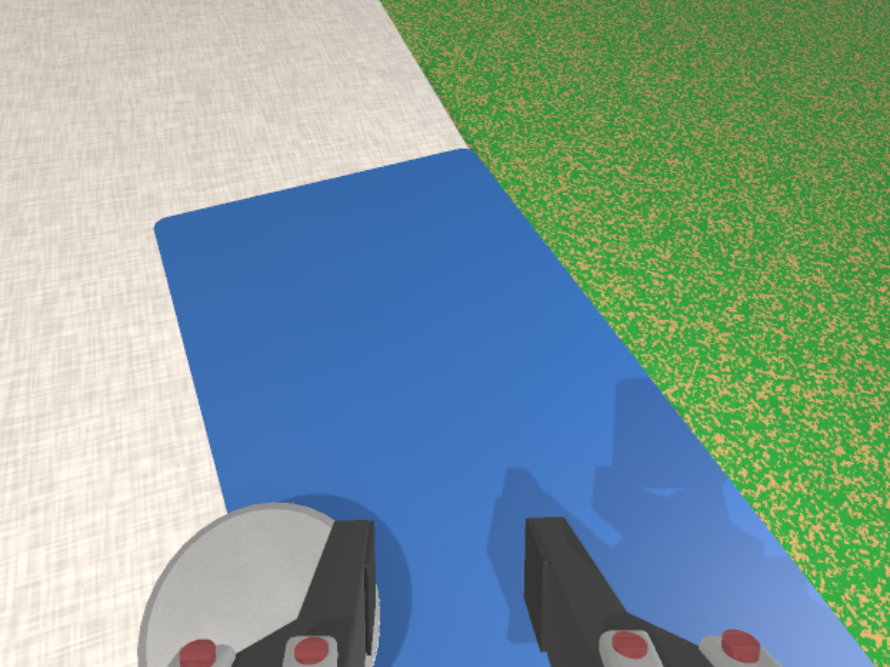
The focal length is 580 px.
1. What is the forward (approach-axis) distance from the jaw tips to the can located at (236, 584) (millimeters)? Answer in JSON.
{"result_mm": 86}
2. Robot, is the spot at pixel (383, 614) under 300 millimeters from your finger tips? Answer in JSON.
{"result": true}
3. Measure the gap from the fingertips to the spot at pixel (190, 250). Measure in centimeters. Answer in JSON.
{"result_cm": 29.0}
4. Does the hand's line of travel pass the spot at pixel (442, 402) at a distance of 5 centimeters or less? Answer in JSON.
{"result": true}
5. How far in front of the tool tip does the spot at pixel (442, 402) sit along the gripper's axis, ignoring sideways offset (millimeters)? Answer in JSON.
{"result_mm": 183}
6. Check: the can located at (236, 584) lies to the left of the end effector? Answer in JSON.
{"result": true}
